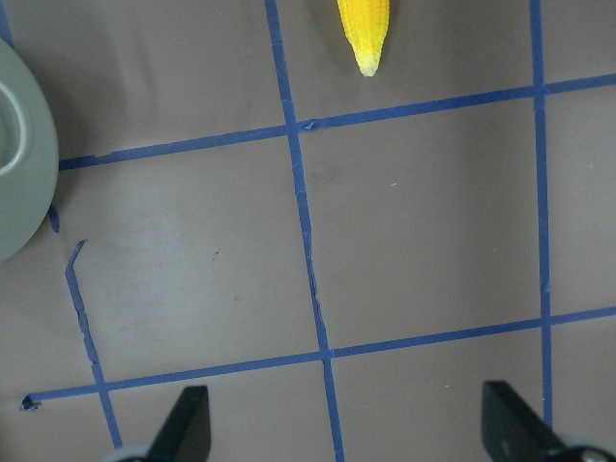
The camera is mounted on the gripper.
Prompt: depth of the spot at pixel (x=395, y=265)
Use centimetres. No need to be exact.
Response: 46 centimetres

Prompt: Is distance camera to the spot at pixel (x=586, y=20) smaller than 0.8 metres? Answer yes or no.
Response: Yes

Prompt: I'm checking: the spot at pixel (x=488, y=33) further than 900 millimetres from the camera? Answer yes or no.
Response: No

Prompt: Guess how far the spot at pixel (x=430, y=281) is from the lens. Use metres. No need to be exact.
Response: 0.47 metres

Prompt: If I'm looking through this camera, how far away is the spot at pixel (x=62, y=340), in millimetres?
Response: 474 millimetres

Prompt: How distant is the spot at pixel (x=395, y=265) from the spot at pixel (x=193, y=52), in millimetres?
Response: 283 millimetres

